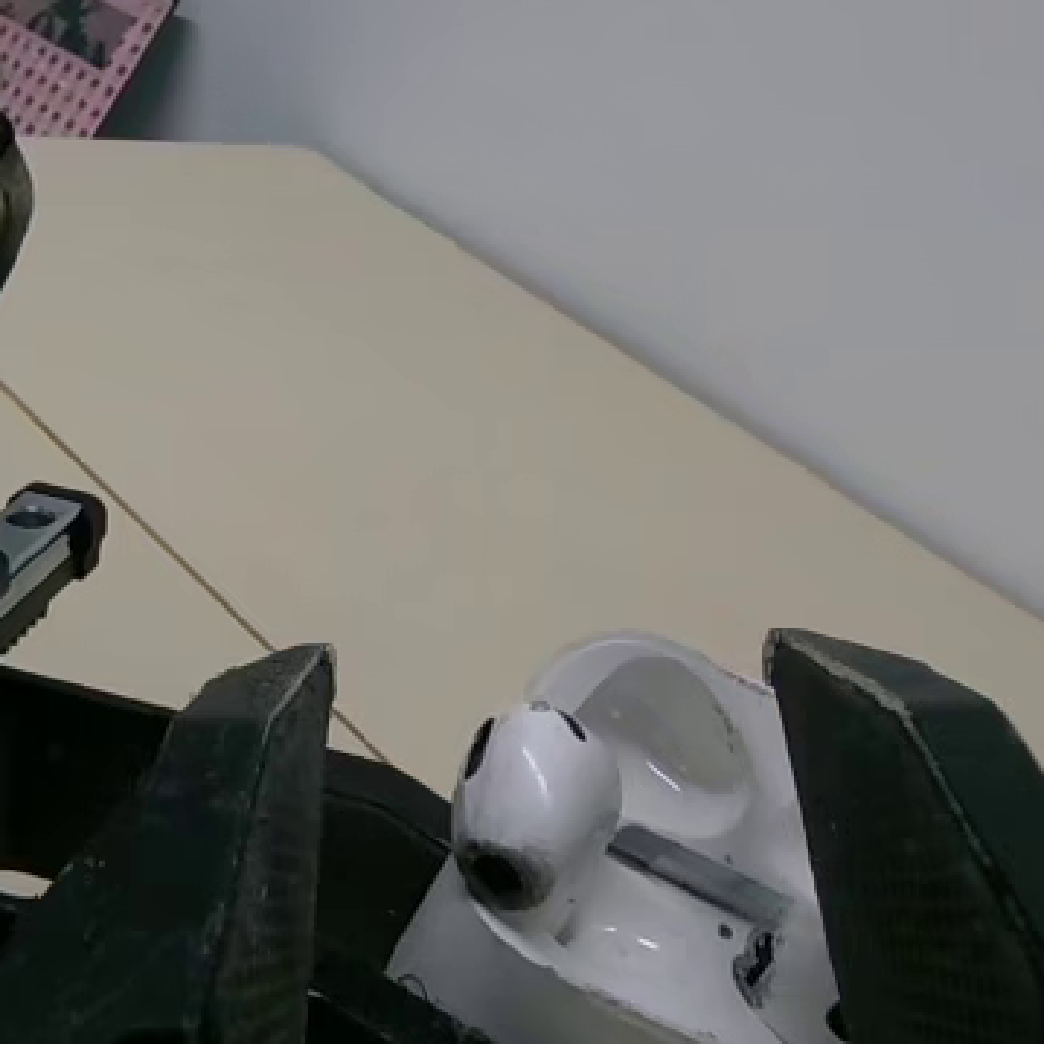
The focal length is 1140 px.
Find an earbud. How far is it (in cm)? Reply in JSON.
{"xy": [536, 812], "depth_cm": 9.7}
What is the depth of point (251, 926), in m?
0.069
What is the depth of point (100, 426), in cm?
44.7
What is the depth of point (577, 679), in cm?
11.8
